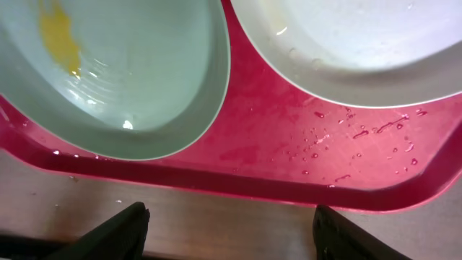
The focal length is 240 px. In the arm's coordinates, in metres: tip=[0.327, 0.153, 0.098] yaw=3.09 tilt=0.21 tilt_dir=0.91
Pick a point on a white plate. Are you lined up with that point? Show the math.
White plate: at (346, 43)
Where the gripper would land: (246, 97)
Error right in the image ≈ 0.063 m
Error up in the image ≈ 0.044 m
Image right, in the arm's axes = (cos(yaw), sin(yaw)) = (cos(3.09), sin(3.09)) = (-0.999, 0.052)
Image up, in the arm's axes = (-sin(yaw), cos(yaw)) = (-0.052, -0.999)
Move = error right × image right + error up × image up = 0.063 × (-0.999, 0.052) + 0.044 × (-0.052, -0.999) = (-0.065, -0.041) m
Goal = tip + move = (0.327, 0.153) + (-0.065, -0.041) = (0.262, 0.112) m
Length of the move = √((-0.065)² + (-0.041)²) = 0.077 m
Lined up (within 0.02 m)? 0.077 ≥ 0.02, so no
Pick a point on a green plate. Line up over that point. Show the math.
Green plate: at (123, 71)
Where the gripper would land: (246, 97)
Error right in the image ≈ -0.096 m
Error up in the image ≈ 0.017 m
Image right, in the arm's axes = (cos(yaw), sin(yaw)) = (cos(3.09), sin(3.09)) = (-0.999, 0.052)
Image up, in the arm's axes = (-sin(yaw), cos(yaw)) = (-0.052, -0.999)
Move = error right × image right + error up × image up = -0.096 × (-0.999, 0.052) + 0.017 × (-0.052, -0.999) = (0.095, -0.022) m
Goal = tip + move = (0.327, 0.153) + (0.095, -0.022) = (0.422, 0.131) m
Length of the move = √(0.095² + (-0.022)²) = 0.098 m
Lined up to begin with (within 0.02 m)? 0.098 ≥ 0.02, so no
